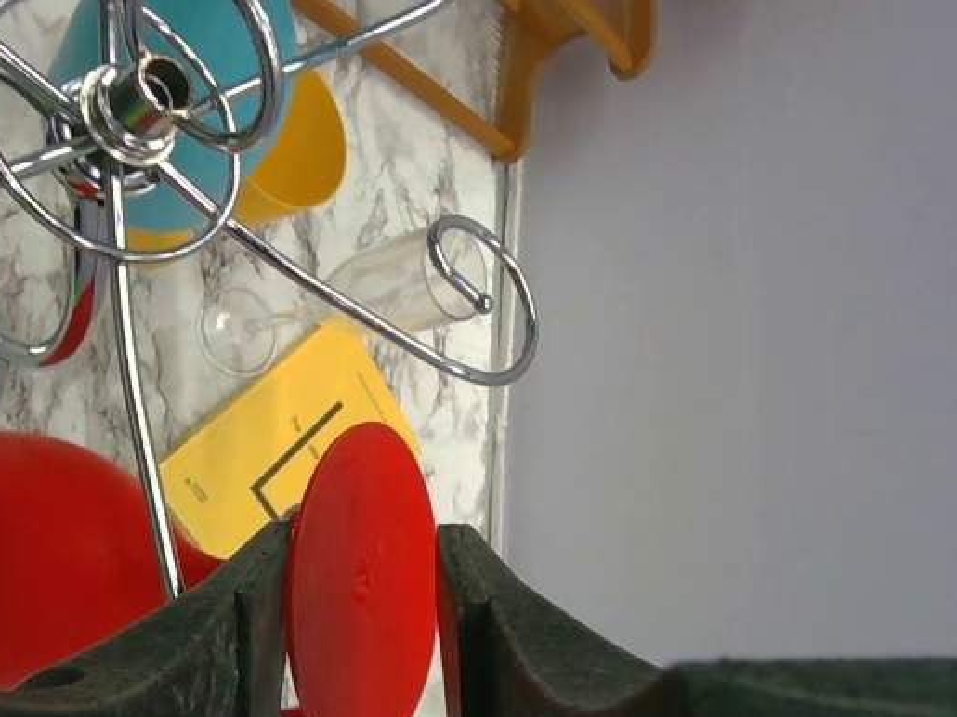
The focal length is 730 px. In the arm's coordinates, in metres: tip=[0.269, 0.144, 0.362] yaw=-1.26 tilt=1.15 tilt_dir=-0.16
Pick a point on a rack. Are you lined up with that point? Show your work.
Rack: at (112, 129)
Going straight down, the gripper lands at: (338, 535)
Gap right in the image ~ -0.044 m
Gap up in the image ~ 0.078 m
Image right, in the arm's axes = (cos(yaw), sin(yaw)) = (cos(-1.26), sin(-1.26)) = (0.306, -0.952)
Image up, in the arm's axes = (-sin(yaw), cos(yaw)) = (0.952, 0.306)
Move = gap right * image right + gap up * image up = -0.044 * (0.306, -0.952) + 0.078 * (0.952, 0.306) = (0.061, 0.066) m
Goal = tip + move = (0.269, 0.144) + (0.061, 0.066) = (0.330, 0.210) m
Length of the move = sqrt(0.061**2 + 0.066**2) = 0.090 m
Lined up (within 0.02 m)? 0.090 >= 0.02, so no
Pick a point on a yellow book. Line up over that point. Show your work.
Yellow book: at (240, 472)
Going straight down, the gripper lands at: (338, 535)
Gap right in the image ~ 0.191 m (measured in the arm's xy plane; from this camera angle, the point appears left of the landing spot)
Gap up in the image ~ 0.026 m
Image right, in the arm's axes = (cos(yaw), sin(yaw)) = (cos(-1.26), sin(-1.26)) = (0.306, -0.952)
Image up, in the arm's axes = (-sin(yaw), cos(yaw)) = (0.952, 0.306)
Move = gap right * image right + gap up * image up = 0.191 * (0.306, -0.952) + 0.026 * (0.952, 0.306) = (0.083, -0.174) m
Goal = tip + move = (0.269, 0.144) + (0.083, -0.174) = (0.352, -0.030) m
Length of the move = sqrt(0.083**2 + (-0.174)**2) = 0.193 m
Lined up to begin with (within 0.02 m)? 0.193 >= 0.02, so no
